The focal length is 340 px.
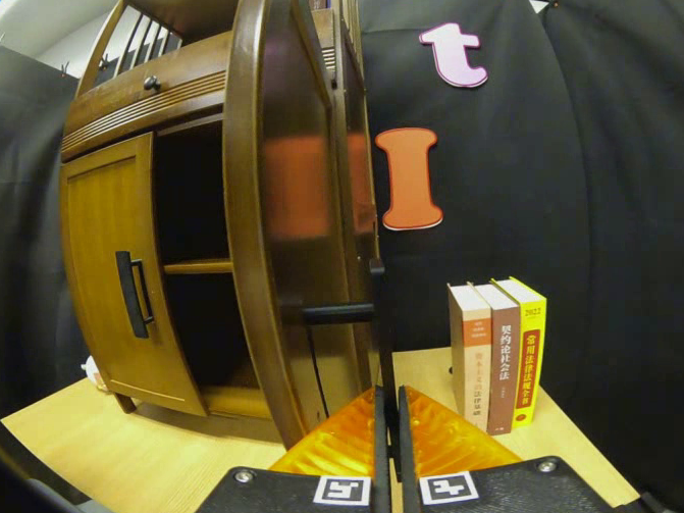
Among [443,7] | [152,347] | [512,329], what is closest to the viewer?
[512,329]

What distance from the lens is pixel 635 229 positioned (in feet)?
1.953

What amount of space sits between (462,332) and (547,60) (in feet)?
3.474

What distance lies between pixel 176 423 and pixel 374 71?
118.4 cm

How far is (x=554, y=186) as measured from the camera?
79.4cm

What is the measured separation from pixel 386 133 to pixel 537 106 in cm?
50.1

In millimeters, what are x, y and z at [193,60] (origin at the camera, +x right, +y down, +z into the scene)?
(-232, -314, 359)

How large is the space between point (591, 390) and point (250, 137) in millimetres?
1169

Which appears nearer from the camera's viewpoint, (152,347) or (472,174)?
(152,347)

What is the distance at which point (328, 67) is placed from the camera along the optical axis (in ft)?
1.111

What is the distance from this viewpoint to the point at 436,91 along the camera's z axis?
0.830 metres

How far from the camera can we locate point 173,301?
461 millimetres

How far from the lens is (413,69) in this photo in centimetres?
83.1

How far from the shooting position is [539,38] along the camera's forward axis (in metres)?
0.736

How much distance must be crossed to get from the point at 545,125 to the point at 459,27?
1.638 feet

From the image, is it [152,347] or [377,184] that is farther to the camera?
[377,184]

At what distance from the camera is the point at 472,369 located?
0.433m

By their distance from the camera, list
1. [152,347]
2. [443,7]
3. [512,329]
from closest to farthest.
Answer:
[512,329]
[152,347]
[443,7]

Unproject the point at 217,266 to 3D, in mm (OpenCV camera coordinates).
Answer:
(-163, 17, 404)

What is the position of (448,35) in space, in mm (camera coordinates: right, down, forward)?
(327, -830, 798)

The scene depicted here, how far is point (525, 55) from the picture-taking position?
759 millimetres

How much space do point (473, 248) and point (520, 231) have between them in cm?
15.4
